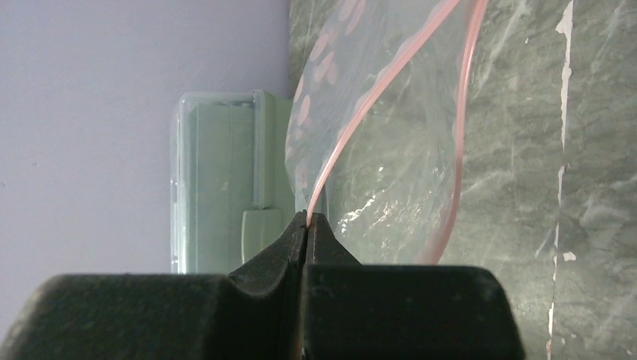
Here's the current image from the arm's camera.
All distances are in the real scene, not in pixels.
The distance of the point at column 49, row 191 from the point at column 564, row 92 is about 0.688 meters.
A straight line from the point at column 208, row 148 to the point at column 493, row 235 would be 0.356 meters long.
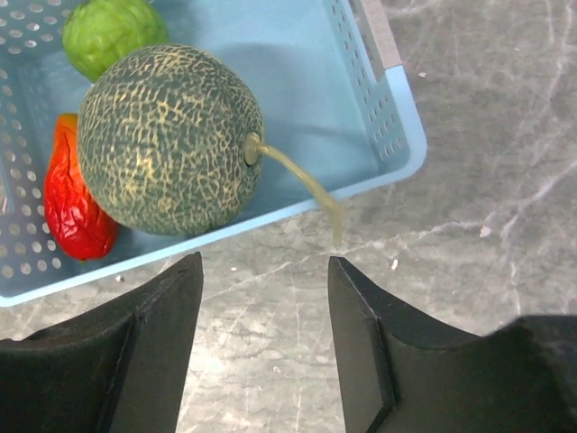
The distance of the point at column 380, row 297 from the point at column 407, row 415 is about 0.040 meters.
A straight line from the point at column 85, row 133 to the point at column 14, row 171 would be 0.129 meters long.
